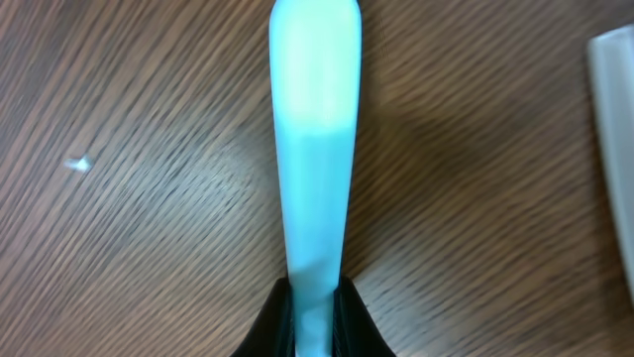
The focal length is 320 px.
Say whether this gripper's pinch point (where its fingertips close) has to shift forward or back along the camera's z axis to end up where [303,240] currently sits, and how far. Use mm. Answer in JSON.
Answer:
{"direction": "back", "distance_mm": 18}

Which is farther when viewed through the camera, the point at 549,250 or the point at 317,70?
the point at 549,250

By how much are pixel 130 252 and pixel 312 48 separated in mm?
89

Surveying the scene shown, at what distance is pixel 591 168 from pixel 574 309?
0.04 metres

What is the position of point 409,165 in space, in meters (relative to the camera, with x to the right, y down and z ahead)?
(0.025, -0.004, 0.087)

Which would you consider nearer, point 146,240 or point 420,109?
point 420,109

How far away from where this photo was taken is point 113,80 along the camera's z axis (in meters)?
0.09

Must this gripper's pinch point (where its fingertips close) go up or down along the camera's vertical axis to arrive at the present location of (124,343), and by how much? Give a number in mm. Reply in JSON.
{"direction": "down", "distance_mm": 27}

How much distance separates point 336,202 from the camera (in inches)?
2.94

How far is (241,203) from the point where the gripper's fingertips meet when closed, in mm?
34

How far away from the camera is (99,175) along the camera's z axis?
0.10 m

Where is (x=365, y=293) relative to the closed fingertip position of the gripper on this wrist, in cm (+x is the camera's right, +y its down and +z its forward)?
(1.6, 0.2, 0.5)

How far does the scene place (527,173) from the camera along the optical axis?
8.5 cm

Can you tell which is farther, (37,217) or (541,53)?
(37,217)

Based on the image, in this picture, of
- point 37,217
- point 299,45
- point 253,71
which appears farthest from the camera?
point 37,217

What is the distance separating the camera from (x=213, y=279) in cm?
10.5

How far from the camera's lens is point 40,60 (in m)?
0.09

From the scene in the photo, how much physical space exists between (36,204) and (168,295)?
0.05 metres

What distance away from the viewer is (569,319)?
3.78 inches

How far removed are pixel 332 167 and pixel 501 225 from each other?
0.05 m

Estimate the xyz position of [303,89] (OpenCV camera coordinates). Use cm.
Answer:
(-0.3, -1.8, 6.6)

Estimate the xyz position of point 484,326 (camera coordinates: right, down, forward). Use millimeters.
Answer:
(53, 46, 100)

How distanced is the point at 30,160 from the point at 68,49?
3.8 cm

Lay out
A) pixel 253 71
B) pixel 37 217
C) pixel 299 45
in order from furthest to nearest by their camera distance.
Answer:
pixel 37 217 → pixel 253 71 → pixel 299 45

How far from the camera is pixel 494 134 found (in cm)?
8.3

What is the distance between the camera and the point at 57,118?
0.307ft

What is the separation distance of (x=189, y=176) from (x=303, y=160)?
42 mm
